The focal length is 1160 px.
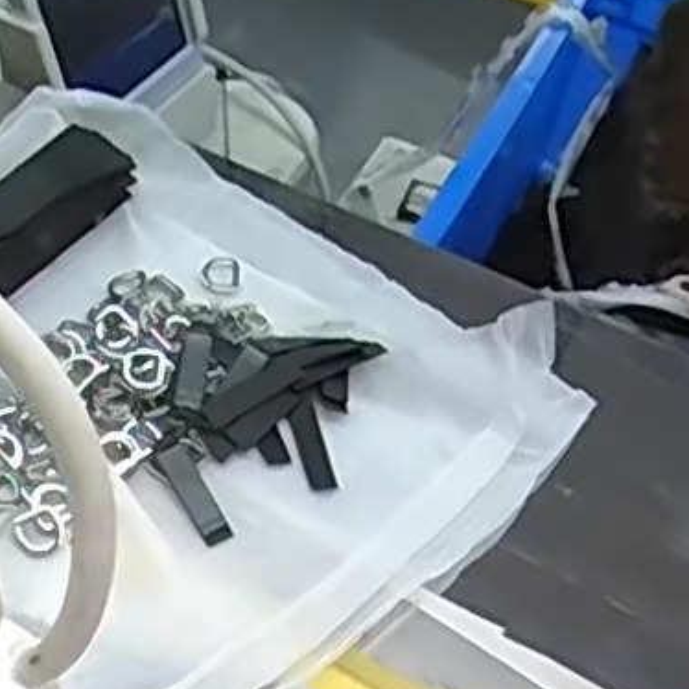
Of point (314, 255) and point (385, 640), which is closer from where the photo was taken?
point (385, 640)

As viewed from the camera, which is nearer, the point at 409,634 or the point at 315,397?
the point at 409,634

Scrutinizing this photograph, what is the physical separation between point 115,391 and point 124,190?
0.439 feet

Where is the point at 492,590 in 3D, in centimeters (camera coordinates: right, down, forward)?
(5.9, 9.9, 47.1)

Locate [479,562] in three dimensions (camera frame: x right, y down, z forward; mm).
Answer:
(55, 89, 476)

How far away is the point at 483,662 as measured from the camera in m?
0.443

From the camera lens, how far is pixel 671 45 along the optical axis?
0.950 m

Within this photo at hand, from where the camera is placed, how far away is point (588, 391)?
1.799 ft

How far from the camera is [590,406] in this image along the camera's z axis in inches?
21.45

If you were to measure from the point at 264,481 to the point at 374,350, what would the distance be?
3.49 inches

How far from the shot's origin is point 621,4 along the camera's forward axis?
983 millimetres

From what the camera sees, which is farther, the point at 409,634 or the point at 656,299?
the point at 656,299

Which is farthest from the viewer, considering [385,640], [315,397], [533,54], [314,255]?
[533,54]

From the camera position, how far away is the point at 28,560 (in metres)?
0.433

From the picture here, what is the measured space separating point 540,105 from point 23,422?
1.981ft

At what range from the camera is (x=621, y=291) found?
78.7cm

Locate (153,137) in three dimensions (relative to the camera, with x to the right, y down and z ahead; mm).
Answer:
(-98, -105, 605)

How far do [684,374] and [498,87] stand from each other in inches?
15.87

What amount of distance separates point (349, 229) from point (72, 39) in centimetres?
32.5

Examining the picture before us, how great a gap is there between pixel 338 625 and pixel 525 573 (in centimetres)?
9.0

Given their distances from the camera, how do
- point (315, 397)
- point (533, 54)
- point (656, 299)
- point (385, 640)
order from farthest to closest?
point (533, 54) → point (656, 299) → point (315, 397) → point (385, 640)

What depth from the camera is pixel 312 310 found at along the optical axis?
54.5 centimetres

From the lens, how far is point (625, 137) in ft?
3.215
